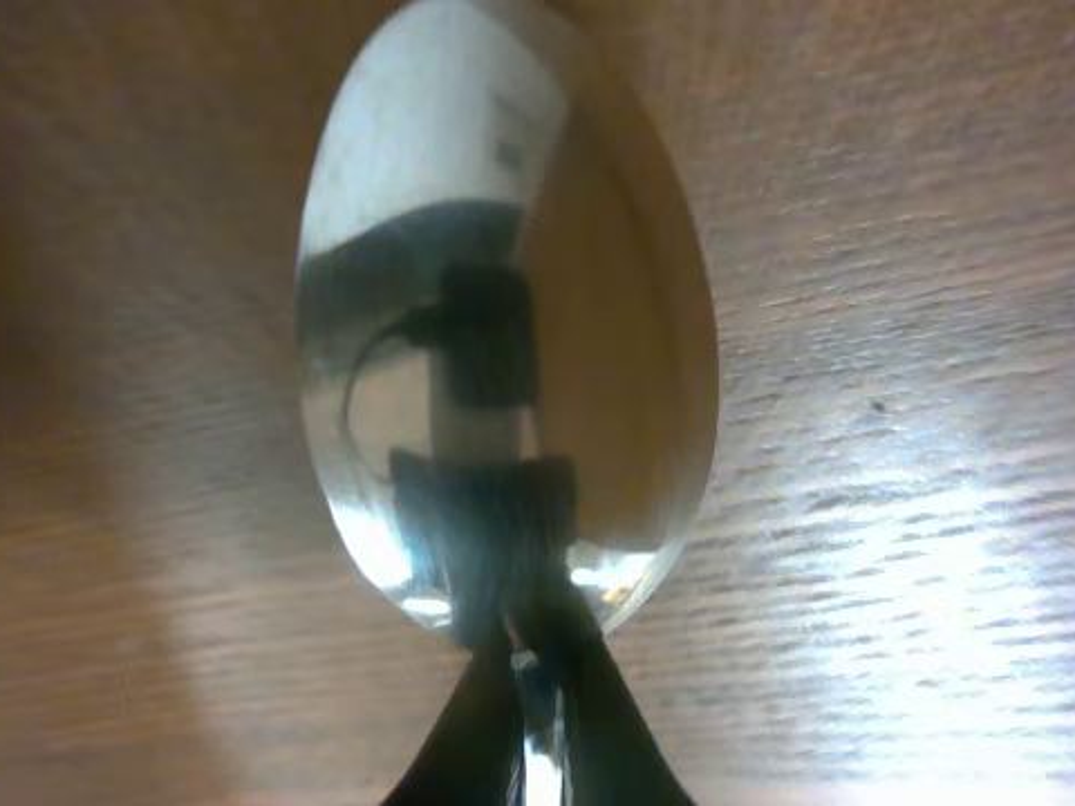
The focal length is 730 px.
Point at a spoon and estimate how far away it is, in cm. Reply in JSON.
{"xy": [507, 339], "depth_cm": 8.3}
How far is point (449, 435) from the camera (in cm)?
8.6
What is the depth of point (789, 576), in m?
0.100
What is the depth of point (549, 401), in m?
0.085
